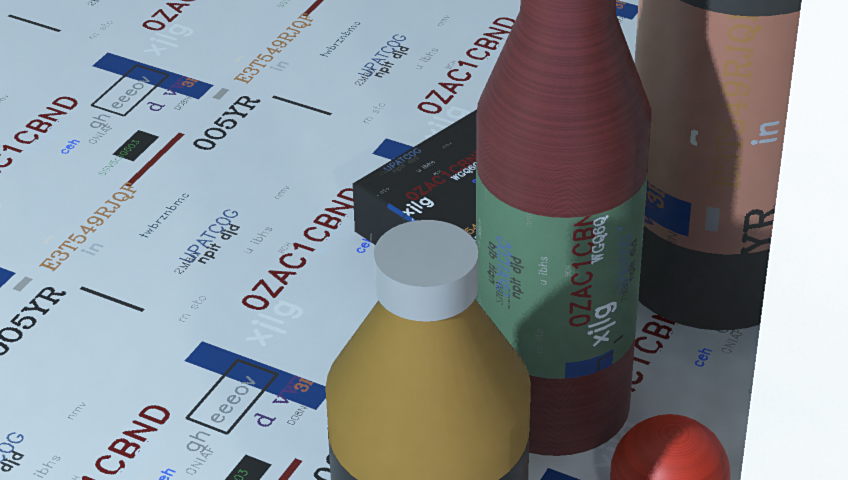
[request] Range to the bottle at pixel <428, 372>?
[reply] 573 mm
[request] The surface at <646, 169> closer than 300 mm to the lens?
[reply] no
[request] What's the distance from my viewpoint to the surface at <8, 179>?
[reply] 882 mm
